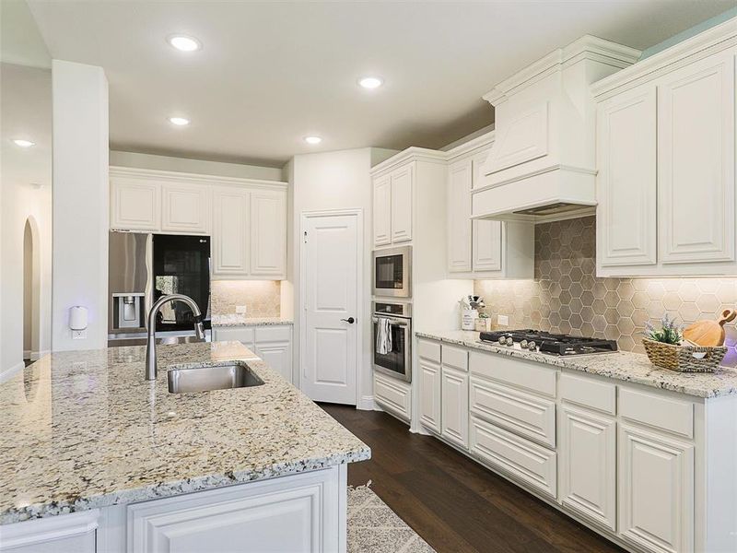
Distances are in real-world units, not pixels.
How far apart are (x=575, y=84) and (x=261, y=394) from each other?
245cm

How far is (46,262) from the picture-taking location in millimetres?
7621

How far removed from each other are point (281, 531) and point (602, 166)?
97.6 inches

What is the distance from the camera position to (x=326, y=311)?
4.82 m

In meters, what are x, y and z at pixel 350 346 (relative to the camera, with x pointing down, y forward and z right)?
(0.72, 4.71, -0.18)

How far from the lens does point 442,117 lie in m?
3.96

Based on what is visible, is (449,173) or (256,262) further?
(256,262)

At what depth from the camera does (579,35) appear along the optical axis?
2.60m

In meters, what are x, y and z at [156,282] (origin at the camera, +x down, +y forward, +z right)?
(0.06, 4.28, -1.98)

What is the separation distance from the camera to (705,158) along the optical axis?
212 cm

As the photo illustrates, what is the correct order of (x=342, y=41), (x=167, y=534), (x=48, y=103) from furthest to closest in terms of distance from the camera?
(x=48, y=103), (x=342, y=41), (x=167, y=534)

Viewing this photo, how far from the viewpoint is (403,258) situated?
13.4 feet

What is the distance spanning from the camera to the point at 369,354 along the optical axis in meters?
4.65

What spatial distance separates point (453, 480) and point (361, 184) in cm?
294

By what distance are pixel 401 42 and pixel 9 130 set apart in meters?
3.98

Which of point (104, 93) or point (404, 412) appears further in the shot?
point (404, 412)

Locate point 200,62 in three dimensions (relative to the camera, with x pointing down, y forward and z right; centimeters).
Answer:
(-139, 297, -109)

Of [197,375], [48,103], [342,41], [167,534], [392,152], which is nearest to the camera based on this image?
[167,534]

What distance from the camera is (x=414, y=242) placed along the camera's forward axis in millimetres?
3959

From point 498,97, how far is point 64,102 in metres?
2.87

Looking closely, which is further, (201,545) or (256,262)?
(256,262)

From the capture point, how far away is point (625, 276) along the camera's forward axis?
2490mm

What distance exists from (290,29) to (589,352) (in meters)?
2.50
